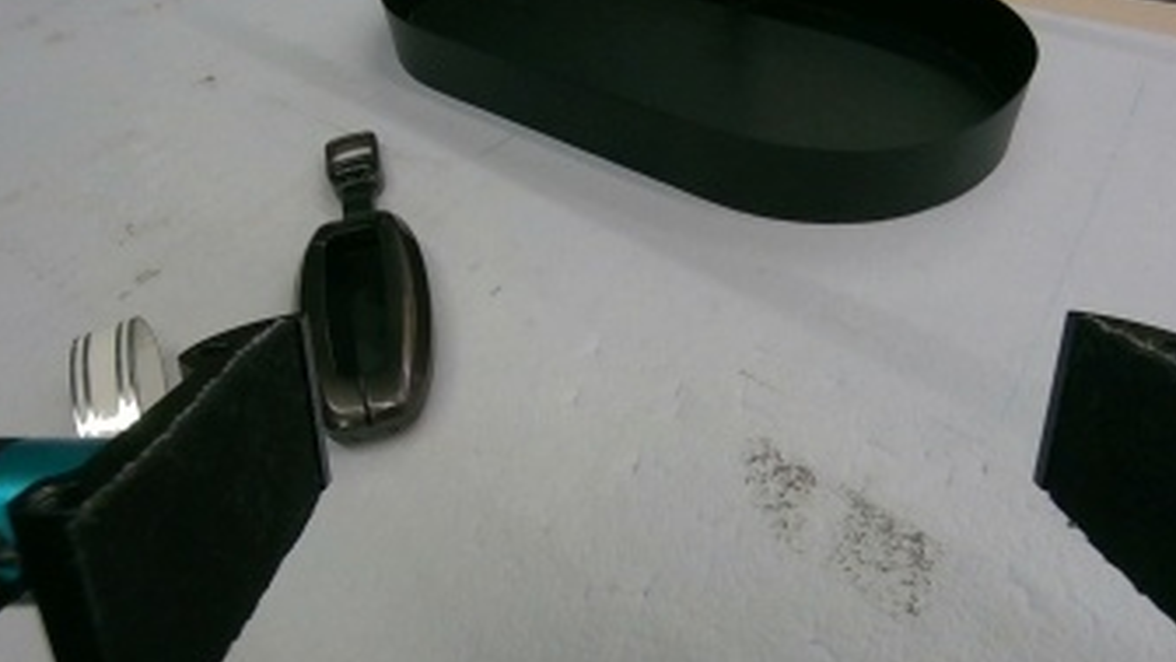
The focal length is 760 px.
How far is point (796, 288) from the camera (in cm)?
23.9
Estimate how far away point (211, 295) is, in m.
0.251
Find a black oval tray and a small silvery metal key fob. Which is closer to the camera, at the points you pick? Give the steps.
Black oval tray: pixel (792, 75), depth ≈ 32.5 cm
Small silvery metal key fob: pixel (365, 281), depth ≈ 23.6 cm
Comparison: 23.6 < 32.5
Closer to the camera: small silvery metal key fob
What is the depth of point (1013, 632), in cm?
16.1
